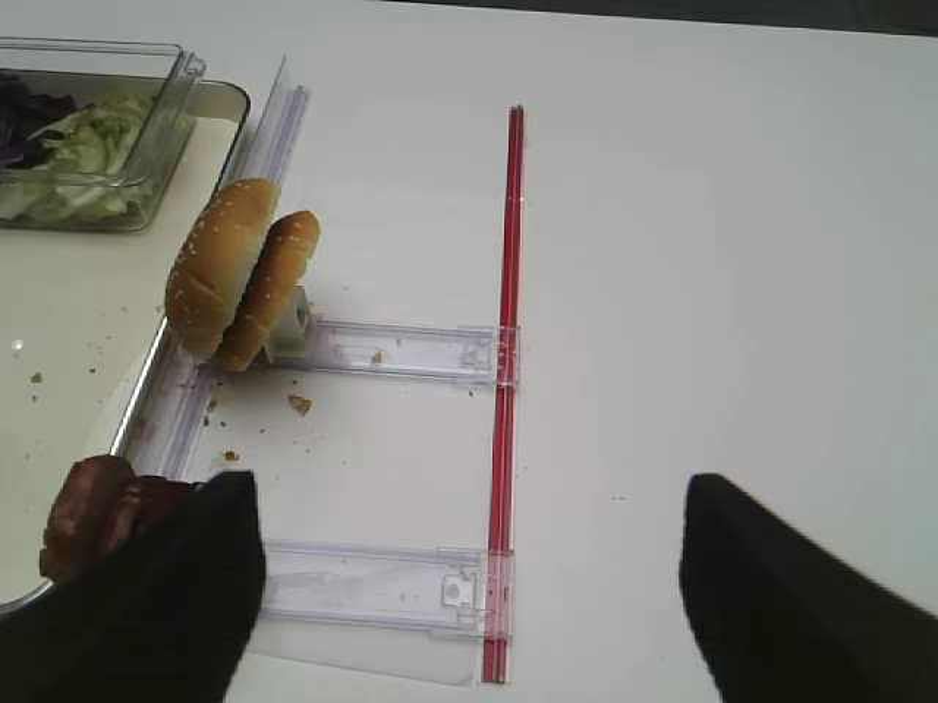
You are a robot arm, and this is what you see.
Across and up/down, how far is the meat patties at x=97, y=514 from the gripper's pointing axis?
0.141m to the left and 0.091m down
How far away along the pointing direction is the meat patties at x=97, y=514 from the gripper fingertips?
Approx. 0.130m
